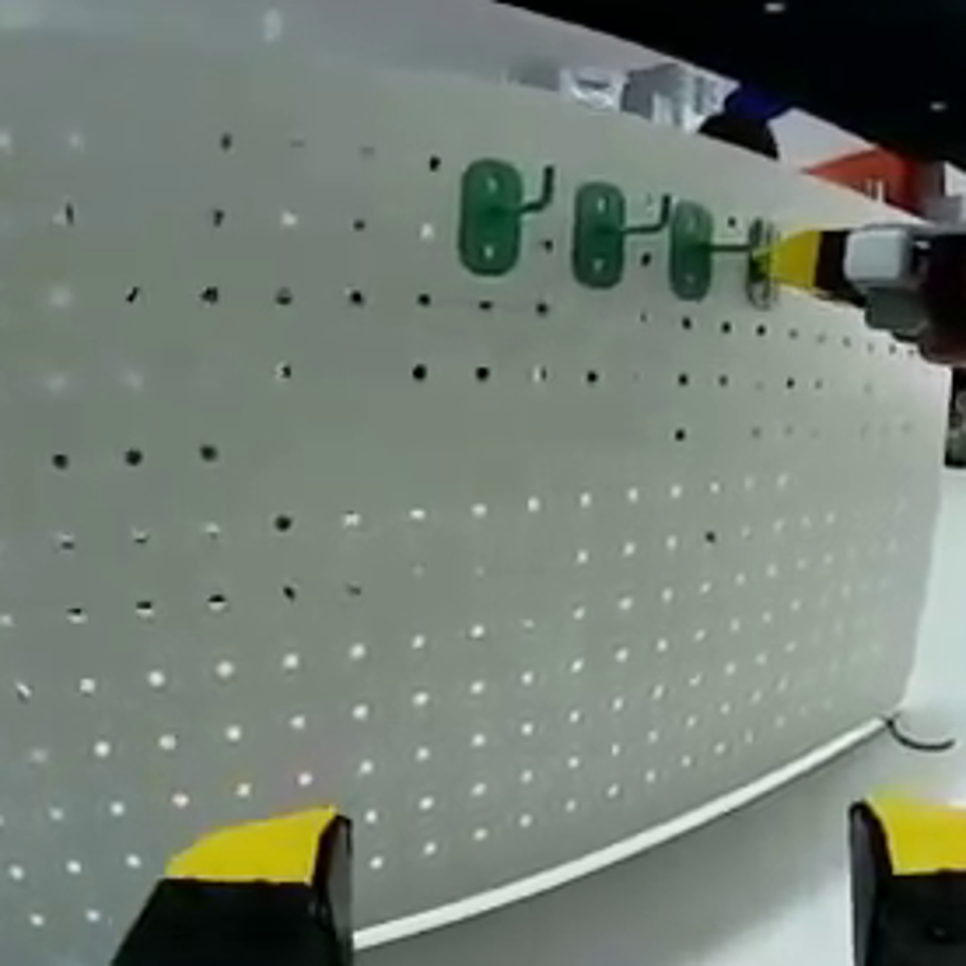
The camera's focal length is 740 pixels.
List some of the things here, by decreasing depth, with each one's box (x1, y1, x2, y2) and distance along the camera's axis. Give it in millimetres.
green hook: [668, 203, 777, 308], 327 mm
green hook: [570, 182, 676, 290], 296 mm
green hook: [458, 158, 556, 276], 266 mm

